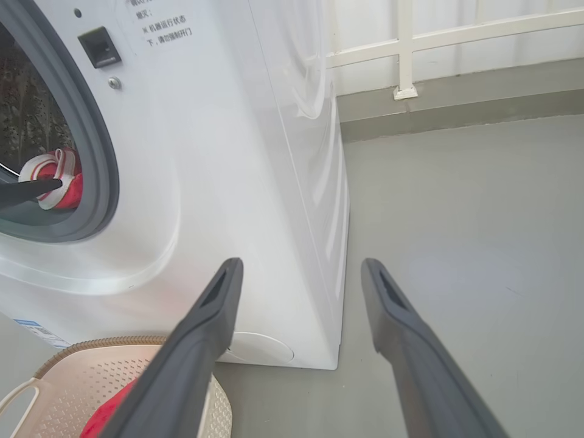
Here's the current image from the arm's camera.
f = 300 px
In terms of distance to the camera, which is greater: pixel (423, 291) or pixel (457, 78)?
Pixel (457, 78).

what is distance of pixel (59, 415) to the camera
40.5 cm.

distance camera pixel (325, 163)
40.5 cm.

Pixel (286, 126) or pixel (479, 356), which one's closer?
Pixel (286, 126).

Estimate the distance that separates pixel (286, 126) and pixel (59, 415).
51.4 cm.

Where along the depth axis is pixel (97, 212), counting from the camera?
29.6 cm.

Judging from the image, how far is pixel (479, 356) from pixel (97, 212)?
50.8 cm.

